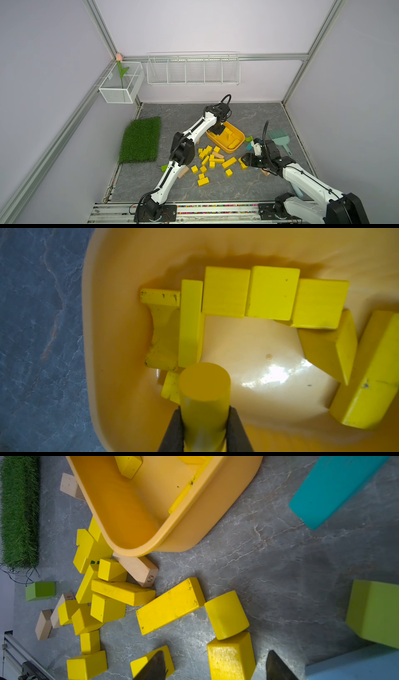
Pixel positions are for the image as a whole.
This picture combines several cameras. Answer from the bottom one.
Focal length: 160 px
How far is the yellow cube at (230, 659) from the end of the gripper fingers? Approx. 3.0 centimetres.
